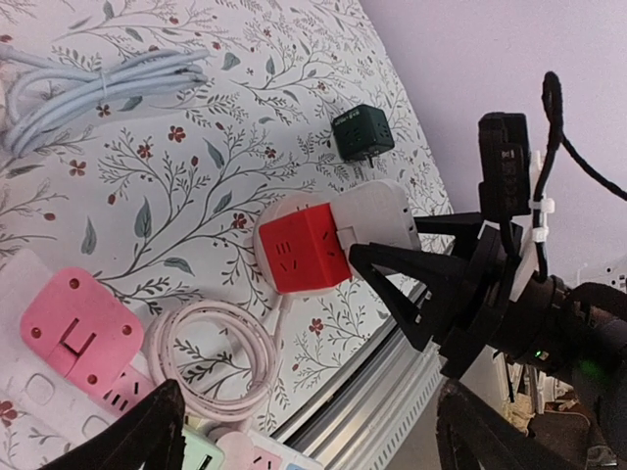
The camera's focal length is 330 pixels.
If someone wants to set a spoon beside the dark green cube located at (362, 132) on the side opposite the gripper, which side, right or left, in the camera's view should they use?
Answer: Right
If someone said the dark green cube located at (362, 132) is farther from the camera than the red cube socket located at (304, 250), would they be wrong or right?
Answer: Right
